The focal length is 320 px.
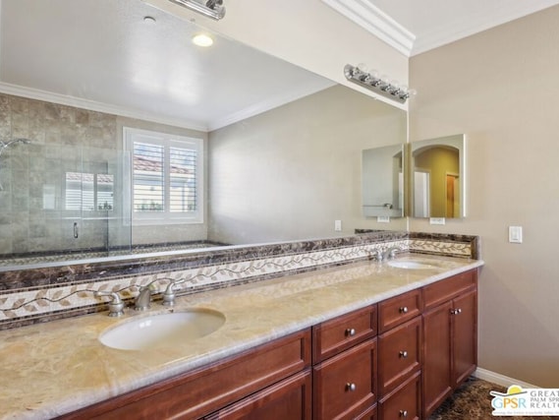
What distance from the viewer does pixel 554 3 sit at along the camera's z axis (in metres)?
2.20

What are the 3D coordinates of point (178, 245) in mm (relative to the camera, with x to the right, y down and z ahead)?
(-500, 174, 1574)

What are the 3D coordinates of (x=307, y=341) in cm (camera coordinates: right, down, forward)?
(10, 50, 123)

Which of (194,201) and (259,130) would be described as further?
(259,130)

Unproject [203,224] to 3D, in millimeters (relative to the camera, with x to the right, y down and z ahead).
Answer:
(-400, 78, 1688)

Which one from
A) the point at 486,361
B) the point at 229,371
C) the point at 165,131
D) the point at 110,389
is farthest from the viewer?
the point at 486,361

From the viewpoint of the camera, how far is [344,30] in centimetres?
233

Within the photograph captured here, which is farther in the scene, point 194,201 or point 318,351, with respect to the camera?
point 194,201

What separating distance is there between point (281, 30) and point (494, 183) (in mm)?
1872

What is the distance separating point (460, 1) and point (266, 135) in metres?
1.67

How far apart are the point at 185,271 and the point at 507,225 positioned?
228 centimetres

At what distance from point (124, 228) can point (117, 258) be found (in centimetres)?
15

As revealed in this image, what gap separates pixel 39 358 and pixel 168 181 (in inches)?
35.8

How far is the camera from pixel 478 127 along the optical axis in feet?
8.30

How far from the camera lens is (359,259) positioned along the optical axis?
8.11 ft

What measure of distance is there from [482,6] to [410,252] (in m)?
1.93

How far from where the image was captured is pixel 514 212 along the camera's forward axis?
237cm

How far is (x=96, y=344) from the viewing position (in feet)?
3.12

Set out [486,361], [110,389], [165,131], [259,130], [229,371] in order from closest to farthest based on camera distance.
[110,389] < [229,371] < [165,131] < [259,130] < [486,361]

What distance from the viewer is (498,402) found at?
7.29 ft

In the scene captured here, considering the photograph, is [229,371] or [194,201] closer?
[229,371]

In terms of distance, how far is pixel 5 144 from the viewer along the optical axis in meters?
1.13

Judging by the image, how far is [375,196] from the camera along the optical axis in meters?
2.75
